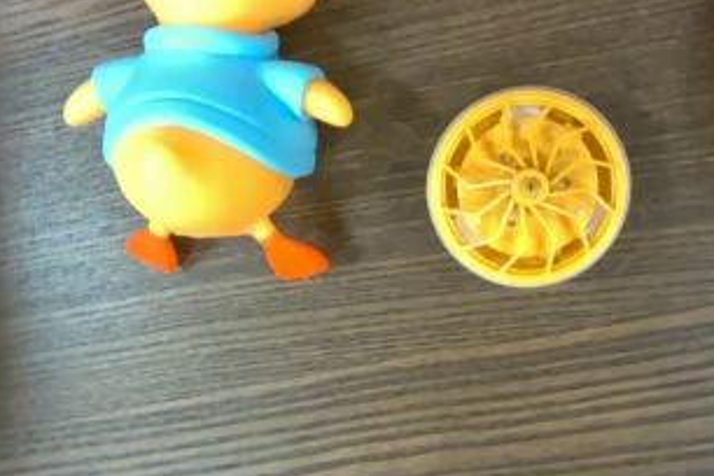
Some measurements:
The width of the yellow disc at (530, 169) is 52mm.
